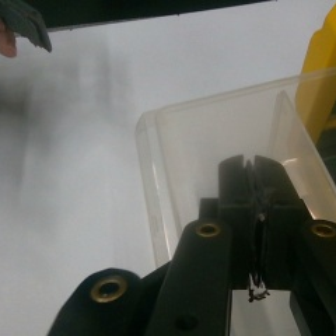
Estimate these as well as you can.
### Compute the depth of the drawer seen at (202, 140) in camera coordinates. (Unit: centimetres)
17.3 centimetres

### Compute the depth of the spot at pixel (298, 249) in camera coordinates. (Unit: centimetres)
6.7 centimetres

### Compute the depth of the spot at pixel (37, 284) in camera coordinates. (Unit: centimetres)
22.5 centimetres

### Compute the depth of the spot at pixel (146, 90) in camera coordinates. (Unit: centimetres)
30.5 centimetres

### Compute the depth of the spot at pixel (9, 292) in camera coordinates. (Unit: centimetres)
22.6 centimetres

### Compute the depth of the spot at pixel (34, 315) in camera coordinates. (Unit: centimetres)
21.5 centimetres

